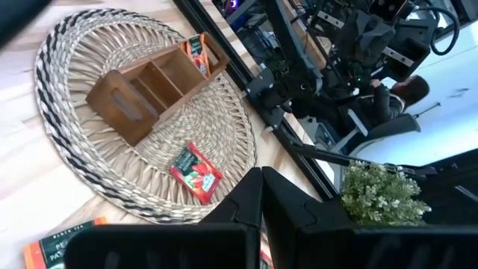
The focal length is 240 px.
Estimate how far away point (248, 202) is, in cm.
7.2
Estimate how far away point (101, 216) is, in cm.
24.5
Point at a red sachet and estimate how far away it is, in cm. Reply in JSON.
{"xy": [193, 170], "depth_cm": 35.2}
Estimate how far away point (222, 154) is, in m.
0.426
